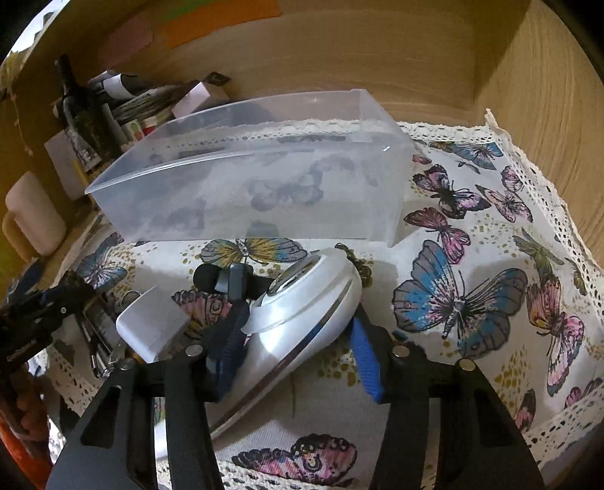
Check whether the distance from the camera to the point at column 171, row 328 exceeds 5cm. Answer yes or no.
Yes.
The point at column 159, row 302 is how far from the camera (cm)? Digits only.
10.8
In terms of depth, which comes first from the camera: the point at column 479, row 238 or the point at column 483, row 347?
point at column 483, row 347
